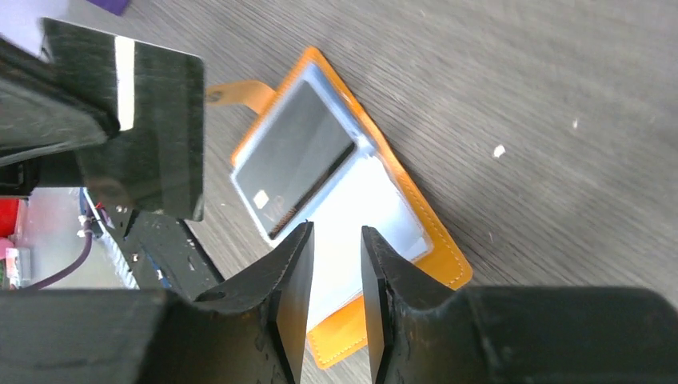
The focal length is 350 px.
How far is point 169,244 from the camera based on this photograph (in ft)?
1.047

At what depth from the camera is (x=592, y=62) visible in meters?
0.129

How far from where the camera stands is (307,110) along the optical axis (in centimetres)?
19.5

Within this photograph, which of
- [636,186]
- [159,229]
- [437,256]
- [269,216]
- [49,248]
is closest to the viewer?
[636,186]

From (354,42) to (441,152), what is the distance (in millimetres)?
81

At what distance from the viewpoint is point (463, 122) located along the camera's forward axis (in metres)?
0.159

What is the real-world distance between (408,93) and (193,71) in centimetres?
10.1

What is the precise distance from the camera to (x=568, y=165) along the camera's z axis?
135 millimetres

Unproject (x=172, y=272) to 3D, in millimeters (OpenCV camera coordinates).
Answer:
(-156, 73, 319)

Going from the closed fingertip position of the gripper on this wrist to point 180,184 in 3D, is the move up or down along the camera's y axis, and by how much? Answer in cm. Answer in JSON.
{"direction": "up", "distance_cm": 2.1}

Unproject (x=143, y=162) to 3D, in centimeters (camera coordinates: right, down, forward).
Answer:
(-8.5, -1.4, 14.9)

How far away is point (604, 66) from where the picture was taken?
0.128 meters

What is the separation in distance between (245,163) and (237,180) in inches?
0.53

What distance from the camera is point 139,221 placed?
1.151ft

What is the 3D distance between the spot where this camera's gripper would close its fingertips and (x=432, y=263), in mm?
49

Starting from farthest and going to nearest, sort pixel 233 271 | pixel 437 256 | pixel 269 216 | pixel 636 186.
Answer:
pixel 233 271 > pixel 269 216 > pixel 437 256 > pixel 636 186

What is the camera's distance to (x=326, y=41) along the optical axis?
0.204 meters

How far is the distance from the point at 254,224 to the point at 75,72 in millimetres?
145

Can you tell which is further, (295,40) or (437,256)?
(295,40)

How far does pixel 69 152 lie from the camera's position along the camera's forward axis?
0.347m

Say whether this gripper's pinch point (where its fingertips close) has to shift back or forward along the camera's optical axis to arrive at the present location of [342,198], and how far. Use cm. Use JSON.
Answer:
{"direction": "forward", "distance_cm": 3.1}

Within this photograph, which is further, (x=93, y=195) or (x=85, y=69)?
(x=93, y=195)

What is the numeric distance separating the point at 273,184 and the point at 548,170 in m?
0.145

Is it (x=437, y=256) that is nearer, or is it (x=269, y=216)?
(x=437, y=256)

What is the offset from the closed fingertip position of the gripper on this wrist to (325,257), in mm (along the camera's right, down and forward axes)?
(-5, 17, 36)

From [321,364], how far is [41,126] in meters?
0.171

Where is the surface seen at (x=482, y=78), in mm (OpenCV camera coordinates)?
(63, -51, 153)
